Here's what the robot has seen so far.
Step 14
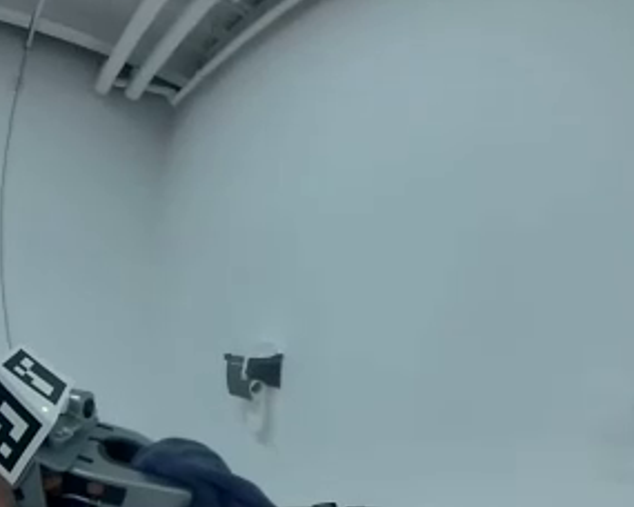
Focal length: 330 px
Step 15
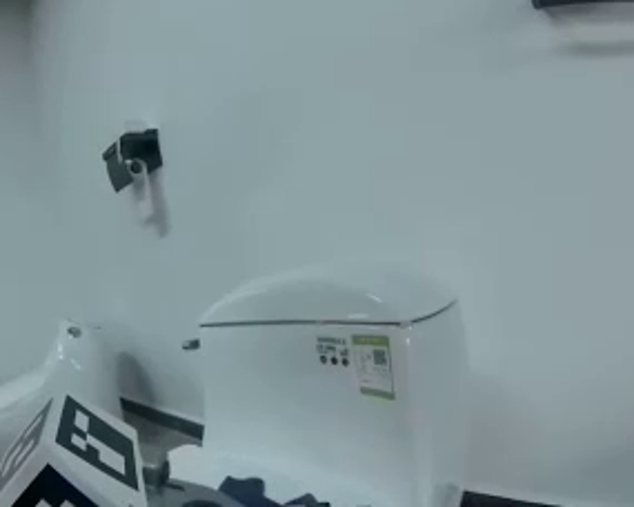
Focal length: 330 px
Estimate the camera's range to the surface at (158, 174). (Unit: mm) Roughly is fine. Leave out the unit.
993
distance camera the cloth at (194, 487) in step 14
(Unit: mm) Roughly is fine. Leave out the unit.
221
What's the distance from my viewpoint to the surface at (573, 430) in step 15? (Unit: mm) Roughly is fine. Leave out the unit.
457
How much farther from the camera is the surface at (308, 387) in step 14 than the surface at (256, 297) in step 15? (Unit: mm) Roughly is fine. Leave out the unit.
433
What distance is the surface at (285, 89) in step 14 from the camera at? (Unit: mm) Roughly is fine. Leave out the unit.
1276
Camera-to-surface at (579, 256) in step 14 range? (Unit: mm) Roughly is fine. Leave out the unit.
523
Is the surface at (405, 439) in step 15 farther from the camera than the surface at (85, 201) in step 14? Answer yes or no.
No
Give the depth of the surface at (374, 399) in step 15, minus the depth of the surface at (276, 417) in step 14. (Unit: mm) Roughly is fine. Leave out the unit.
-600
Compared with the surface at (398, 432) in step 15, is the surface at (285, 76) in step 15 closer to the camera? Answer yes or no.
No
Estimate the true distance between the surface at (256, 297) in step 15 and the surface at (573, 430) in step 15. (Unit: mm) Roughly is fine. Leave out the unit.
611
